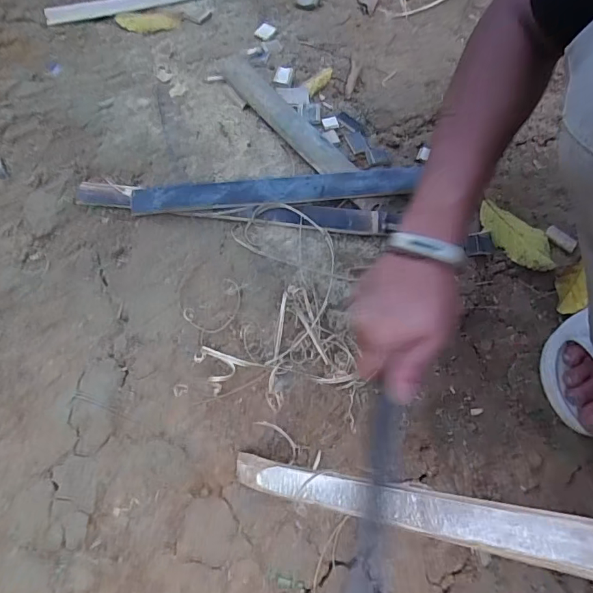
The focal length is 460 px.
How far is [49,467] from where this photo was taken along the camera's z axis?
48.7cm

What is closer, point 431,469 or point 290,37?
point 431,469

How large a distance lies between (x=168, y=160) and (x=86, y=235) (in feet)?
0.456

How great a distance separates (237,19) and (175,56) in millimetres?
132

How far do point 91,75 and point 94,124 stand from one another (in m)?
0.106

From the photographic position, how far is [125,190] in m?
0.571

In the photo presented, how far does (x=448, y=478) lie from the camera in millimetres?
482

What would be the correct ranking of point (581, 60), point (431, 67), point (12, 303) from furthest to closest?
point (431, 67)
point (12, 303)
point (581, 60)

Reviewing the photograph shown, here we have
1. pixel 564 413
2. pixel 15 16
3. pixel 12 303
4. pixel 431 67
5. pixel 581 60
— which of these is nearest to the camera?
pixel 581 60

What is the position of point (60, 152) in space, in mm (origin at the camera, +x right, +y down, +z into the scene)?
(-314, -194, 607)

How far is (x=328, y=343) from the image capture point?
1.660ft

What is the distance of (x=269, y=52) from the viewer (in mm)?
660

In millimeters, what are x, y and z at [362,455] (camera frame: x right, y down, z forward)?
(69, 161, 484)

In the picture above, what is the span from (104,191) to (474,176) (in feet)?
1.444

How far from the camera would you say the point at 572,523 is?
0.805 feet

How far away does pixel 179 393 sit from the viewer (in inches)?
19.53

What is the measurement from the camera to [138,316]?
526 mm

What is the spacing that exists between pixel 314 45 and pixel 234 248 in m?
0.379

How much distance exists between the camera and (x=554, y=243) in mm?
547

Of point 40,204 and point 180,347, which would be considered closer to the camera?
point 180,347

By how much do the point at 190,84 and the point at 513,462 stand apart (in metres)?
0.639

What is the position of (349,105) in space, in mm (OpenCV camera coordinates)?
(76, -277, 629)

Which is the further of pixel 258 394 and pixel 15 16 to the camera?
pixel 15 16
